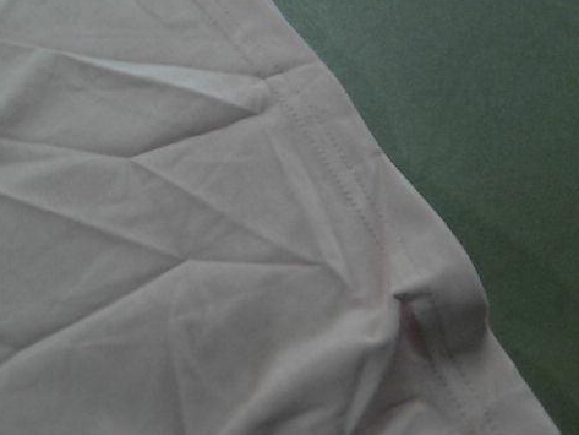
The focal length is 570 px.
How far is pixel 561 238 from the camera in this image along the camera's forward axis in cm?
17.1

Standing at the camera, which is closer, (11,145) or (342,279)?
(342,279)

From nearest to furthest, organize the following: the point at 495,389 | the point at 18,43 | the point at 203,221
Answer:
the point at 495,389
the point at 203,221
the point at 18,43

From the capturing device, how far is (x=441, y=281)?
0.160m

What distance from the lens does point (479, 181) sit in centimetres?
18.0

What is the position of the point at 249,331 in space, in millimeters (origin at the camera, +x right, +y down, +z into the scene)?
(-12, 34, 167)

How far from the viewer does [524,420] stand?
0.492 ft

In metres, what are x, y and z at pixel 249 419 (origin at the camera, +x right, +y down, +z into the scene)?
(-0.011, 0.056, 0.156)

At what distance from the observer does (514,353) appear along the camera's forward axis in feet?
0.526

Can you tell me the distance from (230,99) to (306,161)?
35 mm

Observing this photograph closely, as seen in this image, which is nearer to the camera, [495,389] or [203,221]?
[495,389]

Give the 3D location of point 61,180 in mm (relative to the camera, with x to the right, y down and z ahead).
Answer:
(-77, -12, 188)

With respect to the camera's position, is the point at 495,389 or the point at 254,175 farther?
the point at 254,175

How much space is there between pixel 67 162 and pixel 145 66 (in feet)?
0.144

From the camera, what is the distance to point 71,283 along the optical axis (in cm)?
17.6

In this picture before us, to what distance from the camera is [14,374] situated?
168 mm

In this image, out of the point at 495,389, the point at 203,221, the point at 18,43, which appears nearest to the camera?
the point at 495,389

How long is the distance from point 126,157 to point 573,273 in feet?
0.472

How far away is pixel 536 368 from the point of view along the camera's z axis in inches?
6.24

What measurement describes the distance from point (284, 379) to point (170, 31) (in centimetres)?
13.0

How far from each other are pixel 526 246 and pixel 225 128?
0.334 ft

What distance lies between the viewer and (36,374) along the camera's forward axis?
0.549 feet

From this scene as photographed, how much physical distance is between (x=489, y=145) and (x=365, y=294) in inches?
2.52
